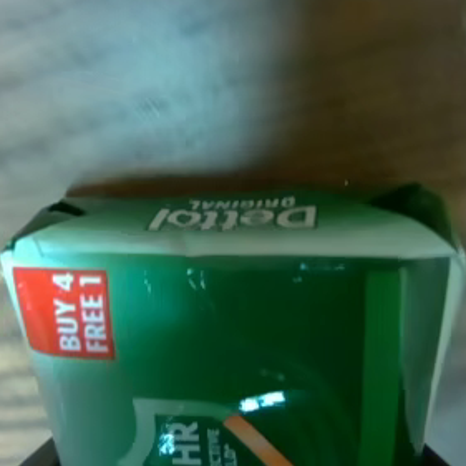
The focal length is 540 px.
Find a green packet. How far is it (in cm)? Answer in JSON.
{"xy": [236, 315], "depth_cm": 6.1}
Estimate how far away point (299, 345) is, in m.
0.06
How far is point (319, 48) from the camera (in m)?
0.07
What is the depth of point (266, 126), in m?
0.08
